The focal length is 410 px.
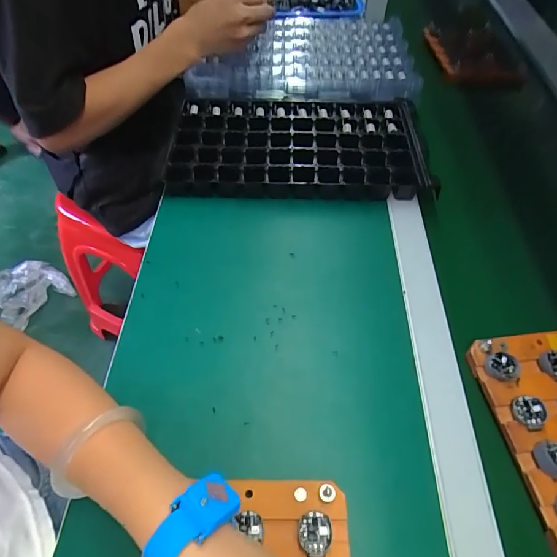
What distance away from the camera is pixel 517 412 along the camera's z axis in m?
0.365

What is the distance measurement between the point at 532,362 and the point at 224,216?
1.231 ft

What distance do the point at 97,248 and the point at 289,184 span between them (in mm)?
538

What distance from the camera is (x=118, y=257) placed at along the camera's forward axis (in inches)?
33.78

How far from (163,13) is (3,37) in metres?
0.217

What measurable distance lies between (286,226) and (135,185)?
1.084 feet

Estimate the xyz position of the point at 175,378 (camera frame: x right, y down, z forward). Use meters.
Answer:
(-0.097, 0.095, 0.386)

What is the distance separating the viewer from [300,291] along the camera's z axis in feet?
1.453

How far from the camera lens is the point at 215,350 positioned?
408 millimetres

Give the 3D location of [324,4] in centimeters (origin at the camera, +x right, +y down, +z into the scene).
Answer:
(8.9, -53.1, 78.8)

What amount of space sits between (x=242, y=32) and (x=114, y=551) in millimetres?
613

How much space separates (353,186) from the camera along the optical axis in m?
0.514

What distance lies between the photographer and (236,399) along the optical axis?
382mm

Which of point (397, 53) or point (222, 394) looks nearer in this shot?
point (222, 394)

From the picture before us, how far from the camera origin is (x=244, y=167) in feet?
1.725

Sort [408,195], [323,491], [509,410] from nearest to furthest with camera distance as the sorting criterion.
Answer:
[323,491] < [509,410] < [408,195]

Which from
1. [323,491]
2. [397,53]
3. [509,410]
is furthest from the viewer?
[397,53]

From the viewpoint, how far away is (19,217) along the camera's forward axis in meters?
1.418

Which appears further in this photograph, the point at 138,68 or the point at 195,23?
the point at 138,68

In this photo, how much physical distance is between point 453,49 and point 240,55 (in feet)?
1.439

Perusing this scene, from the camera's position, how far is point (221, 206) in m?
0.532

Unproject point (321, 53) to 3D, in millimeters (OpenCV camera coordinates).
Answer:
(72, -379, 683)

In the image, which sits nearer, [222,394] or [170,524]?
[170,524]
